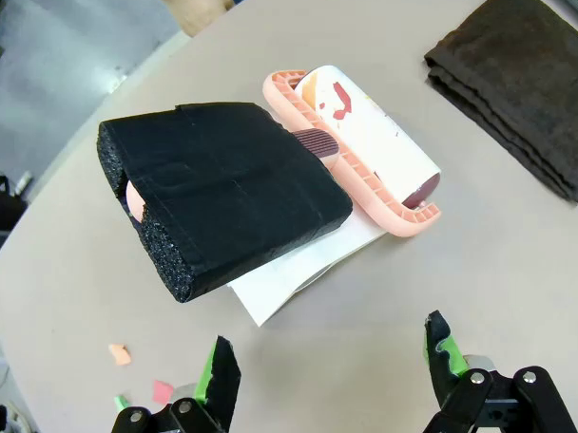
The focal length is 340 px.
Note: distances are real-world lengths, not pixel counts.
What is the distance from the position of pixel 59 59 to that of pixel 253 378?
4.768ft

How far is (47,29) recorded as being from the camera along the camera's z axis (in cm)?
94.0

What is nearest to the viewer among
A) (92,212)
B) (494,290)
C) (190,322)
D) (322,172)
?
(322,172)

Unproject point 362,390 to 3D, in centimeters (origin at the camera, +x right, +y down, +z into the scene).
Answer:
(5.2, 12.3, 21.9)

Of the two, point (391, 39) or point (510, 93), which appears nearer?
point (510, 93)

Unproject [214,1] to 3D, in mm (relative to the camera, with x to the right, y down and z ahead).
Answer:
(-103, -294, 400)

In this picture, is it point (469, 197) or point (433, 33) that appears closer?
point (469, 197)

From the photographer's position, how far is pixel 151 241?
4.23 inches

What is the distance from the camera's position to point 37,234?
1.006 ft

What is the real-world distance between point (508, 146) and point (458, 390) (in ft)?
0.720

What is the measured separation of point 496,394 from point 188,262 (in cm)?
9.8

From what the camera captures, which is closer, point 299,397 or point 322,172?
point 322,172

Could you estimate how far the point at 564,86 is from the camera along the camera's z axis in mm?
213

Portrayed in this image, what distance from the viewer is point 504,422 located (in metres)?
0.072

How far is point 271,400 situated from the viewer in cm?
23.0

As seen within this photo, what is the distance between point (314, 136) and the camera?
0.608ft

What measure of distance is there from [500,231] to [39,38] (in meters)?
1.503

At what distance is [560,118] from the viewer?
210 millimetres

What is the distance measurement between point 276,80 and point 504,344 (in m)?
0.243

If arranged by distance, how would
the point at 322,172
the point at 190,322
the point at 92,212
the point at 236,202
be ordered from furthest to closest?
the point at 92,212
the point at 190,322
the point at 322,172
the point at 236,202

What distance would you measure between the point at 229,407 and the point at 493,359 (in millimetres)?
199

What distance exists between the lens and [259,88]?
0.920ft

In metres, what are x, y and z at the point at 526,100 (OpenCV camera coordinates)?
(0.189, -0.094, 0.219)
